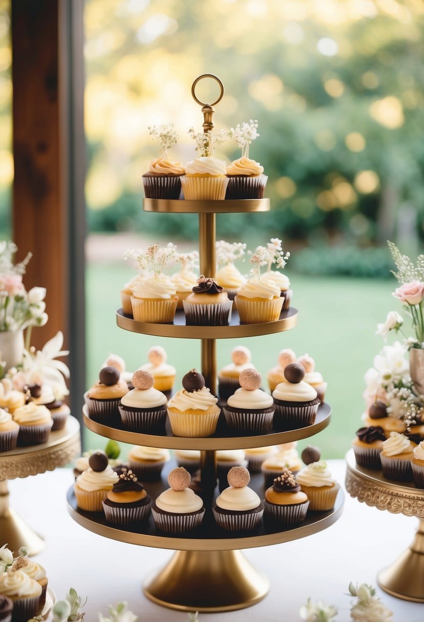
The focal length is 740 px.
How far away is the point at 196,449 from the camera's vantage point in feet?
6.97

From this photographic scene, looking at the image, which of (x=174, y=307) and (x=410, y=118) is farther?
(x=410, y=118)

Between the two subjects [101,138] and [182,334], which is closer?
[182,334]

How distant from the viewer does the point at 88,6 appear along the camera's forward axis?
201 inches

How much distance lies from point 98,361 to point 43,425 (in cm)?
396

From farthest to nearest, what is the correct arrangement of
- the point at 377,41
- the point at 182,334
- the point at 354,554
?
the point at 377,41 → the point at 354,554 → the point at 182,334

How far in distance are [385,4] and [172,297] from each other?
13.3 ft

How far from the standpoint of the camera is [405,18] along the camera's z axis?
543 cm

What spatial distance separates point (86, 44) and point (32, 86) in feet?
6.52

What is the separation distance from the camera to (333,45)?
18.1 ft

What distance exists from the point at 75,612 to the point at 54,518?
3.96 feet

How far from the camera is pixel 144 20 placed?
5.18 m

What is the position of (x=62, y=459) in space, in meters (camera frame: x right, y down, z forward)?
(-0.54, 0.54, 2.66)

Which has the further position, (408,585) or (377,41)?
(377,41)

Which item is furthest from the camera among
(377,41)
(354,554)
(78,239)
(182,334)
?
(377,41)

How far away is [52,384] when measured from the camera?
2898mm

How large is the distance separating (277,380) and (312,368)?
0.13 metres

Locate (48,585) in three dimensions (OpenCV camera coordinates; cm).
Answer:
(-54, 91, 243)

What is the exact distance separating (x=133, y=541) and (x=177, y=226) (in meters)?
3.78

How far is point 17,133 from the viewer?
3512mm

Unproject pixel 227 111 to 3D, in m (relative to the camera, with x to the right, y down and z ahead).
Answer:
(0.12, -1.49, 5.52)

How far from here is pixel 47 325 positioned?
3652 millimetres

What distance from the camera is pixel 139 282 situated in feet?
7.52
